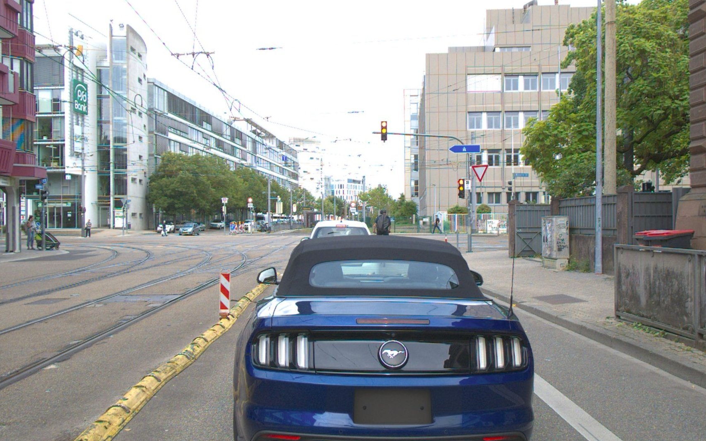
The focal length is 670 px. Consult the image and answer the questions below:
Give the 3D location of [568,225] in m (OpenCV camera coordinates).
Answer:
(5.78, 0.11, 17.92)

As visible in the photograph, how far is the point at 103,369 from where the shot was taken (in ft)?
22.6

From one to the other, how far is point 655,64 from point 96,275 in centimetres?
2014

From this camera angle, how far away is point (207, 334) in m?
8.57

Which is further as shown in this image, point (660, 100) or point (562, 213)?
point (660, 100)

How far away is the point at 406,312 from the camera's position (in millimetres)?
3810

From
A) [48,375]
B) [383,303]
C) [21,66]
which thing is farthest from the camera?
[21,66]

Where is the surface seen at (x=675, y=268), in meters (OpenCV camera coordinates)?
(3.89, 0.56, 8.05)

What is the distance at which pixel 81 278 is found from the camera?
18244 mm

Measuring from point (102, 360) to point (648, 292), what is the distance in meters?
6.78

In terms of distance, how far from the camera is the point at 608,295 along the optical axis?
1224 centimetres

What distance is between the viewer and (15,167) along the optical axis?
31.1 metres

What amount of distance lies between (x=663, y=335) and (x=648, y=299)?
2.24ft

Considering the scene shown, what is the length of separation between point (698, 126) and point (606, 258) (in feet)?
14.6

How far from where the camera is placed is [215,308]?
11.6 meters

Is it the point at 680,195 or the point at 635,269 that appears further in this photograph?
the point at 680,195

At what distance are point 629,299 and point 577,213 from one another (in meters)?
8.92

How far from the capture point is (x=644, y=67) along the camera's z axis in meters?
25.2

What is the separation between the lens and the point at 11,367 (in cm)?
694

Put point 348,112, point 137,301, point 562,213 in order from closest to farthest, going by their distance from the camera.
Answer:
point 137,301 < point 562,213 < point 348,112

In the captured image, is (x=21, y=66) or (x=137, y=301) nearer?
(x=137, y=301)

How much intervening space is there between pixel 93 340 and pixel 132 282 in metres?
8.37

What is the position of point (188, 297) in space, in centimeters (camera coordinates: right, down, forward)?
(-322, 145, 1322)
